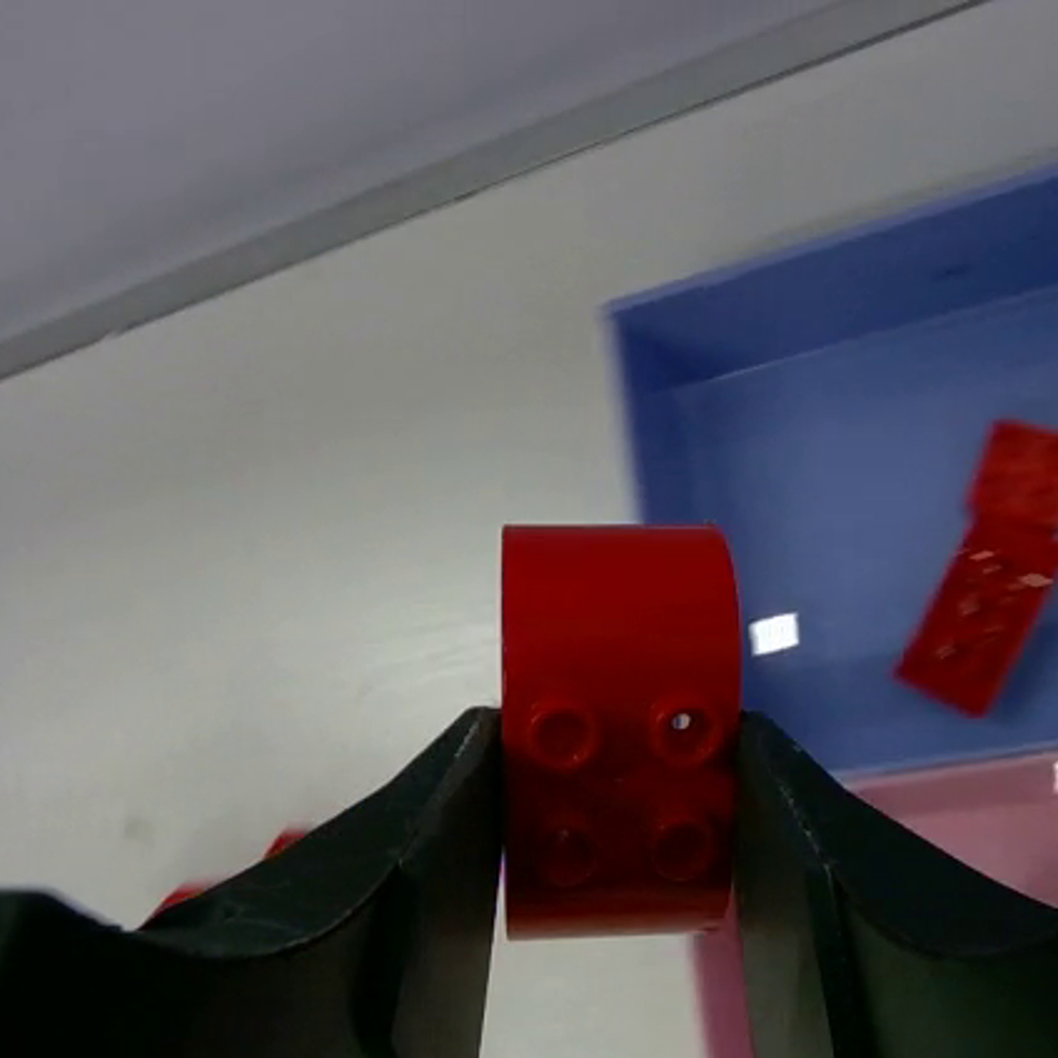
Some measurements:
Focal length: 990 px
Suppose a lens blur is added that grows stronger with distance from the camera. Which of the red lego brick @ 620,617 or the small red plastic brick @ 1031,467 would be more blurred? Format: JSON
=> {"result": "the small red plastic brick"}
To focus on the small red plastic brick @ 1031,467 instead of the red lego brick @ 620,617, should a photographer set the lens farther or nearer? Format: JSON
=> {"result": "farther"}
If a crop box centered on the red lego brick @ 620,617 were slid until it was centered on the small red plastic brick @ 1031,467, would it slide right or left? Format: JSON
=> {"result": "right"}
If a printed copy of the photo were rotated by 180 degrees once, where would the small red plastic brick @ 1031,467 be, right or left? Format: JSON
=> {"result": "left"}
